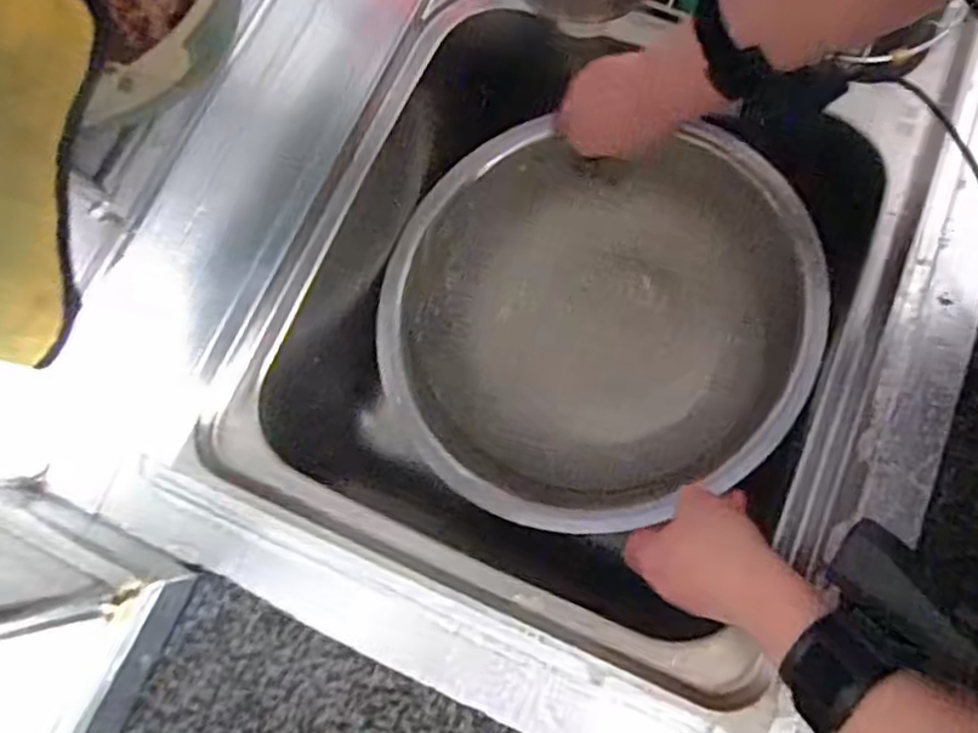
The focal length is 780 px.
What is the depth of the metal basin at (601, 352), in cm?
60.0
